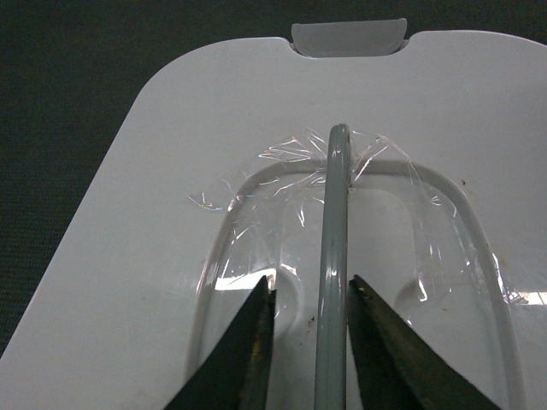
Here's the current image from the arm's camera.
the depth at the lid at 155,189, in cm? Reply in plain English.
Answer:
Along the camera's viewing axis, the lid at 155,189 is 15.2 centimetres out.
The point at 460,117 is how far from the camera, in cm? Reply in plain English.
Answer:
The range from the camera to the point at 460,117 is 15.7 centimetres.
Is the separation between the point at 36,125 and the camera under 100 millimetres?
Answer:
No
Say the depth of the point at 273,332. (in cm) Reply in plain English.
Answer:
The estimated depth of the point at 273,332 from the camera is 8.3 centimetres.
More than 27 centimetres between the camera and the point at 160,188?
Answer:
No
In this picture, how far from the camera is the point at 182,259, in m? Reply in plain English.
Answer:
The point at 182,259 appears at a camera distance of 0.129 metres.
